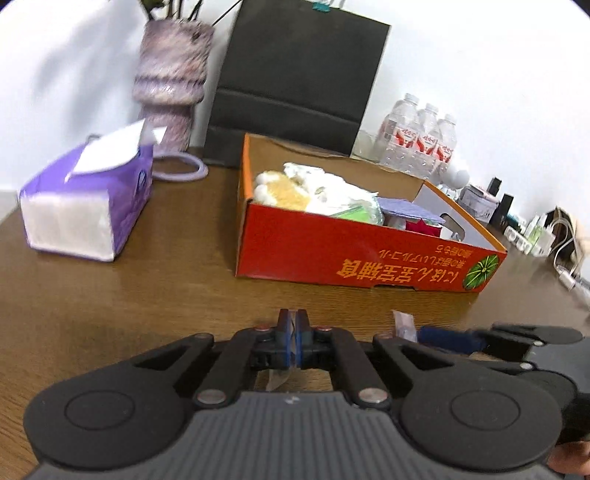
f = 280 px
Prompt: What depth does the camera see the small blurred pinkish packet at column 403, row 325 at, in centimetres? Roughly is fine. Digits only.
Response: 23

Prompt: Please tell me the depth of the marbled vase at column 173, row 81 as seen from the camera. (Unit: centimetres) Roughly is fine. Digits only.
Response: 35

Prompt: I want to know how far the purple tissue pack at column 88, row 207 is from the camera. (Unit: centimetres) Roughly is fine. Digits only.
Response: 17

Prompt: Which is closest to the camera between the red cardboard box at column 313, row 251 and the black paper bag at column 298, row 81?
Response: red cardboard box

